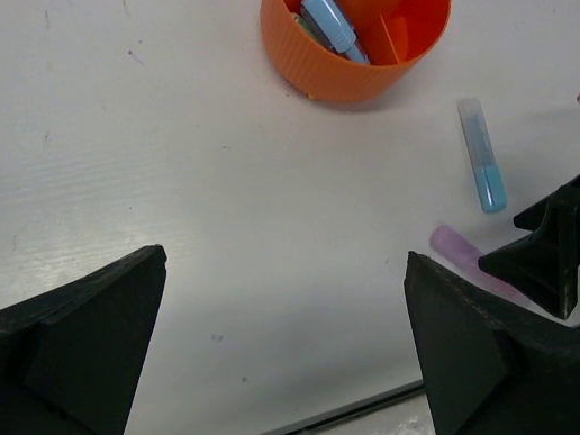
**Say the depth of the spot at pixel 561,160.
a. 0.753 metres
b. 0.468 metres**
b

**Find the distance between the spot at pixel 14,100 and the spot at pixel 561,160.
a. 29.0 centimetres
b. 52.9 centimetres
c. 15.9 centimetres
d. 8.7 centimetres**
b

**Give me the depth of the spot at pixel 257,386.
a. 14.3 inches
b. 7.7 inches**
a

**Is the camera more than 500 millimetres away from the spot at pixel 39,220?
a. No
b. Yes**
a

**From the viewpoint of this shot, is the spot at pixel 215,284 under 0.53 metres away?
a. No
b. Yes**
b

